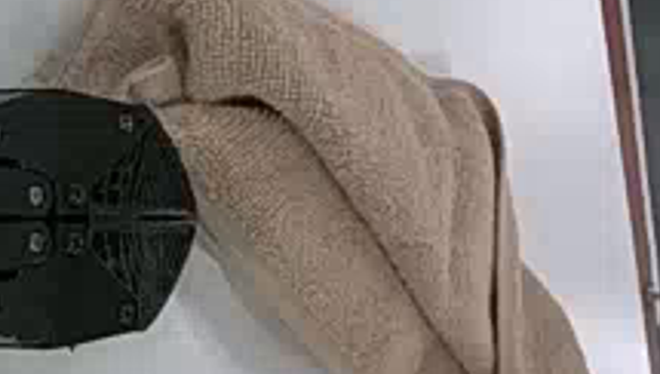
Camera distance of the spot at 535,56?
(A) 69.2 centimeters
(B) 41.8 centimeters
B
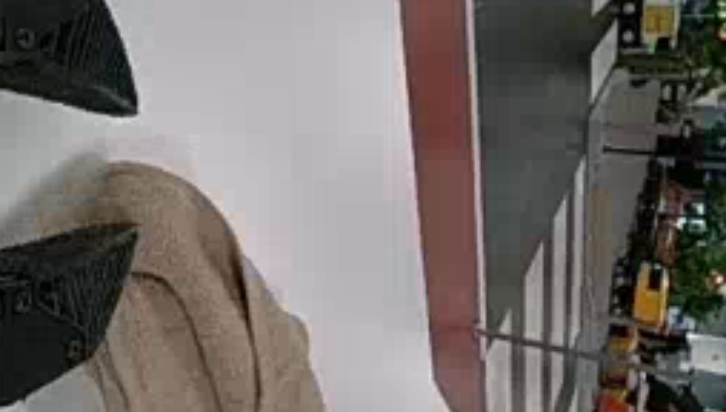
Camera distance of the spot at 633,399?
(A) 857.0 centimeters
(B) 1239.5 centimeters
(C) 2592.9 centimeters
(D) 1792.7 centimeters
A
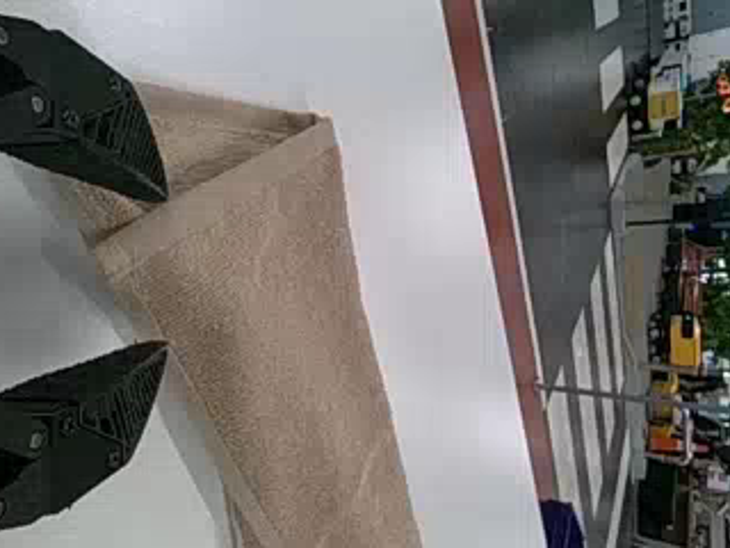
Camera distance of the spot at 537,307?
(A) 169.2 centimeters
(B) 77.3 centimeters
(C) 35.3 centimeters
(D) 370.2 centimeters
D
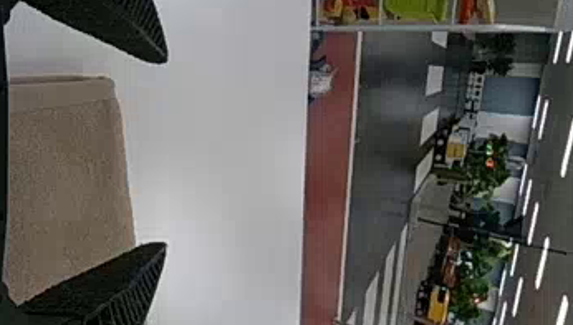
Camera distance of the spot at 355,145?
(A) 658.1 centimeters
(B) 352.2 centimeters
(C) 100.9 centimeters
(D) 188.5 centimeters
B
